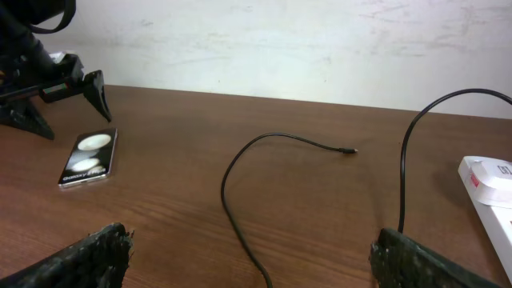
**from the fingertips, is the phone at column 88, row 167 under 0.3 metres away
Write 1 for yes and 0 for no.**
0

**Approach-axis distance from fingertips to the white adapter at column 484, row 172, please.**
175 millimetres

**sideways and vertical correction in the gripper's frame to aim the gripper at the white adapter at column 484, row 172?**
253 millimetres right, then 75 millimetres down

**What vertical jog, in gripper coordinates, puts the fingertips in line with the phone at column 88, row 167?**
136 millimetres down

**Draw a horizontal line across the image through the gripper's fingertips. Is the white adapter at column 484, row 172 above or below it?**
above

